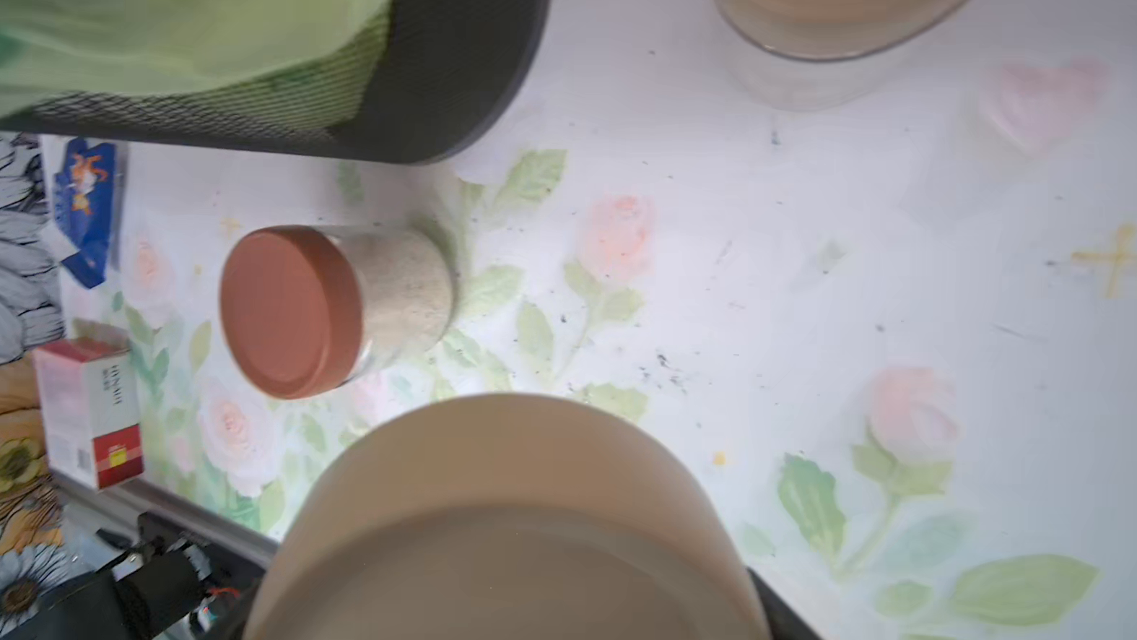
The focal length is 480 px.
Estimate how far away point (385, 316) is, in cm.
24.9
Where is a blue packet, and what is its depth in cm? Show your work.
Pixel: (86, 195)
Endpoints: (52, 209), (117, 216)
Size in pixels = sqrt((117 - 52)^2 + (216 - 209)^2) = 65 px
Real size: about 6.2 cm
Distance = focal length * real size / size in pixels = 480 * 6.2 / 65 = 45.8 cm
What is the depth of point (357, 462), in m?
0.075
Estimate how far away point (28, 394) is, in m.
0.587
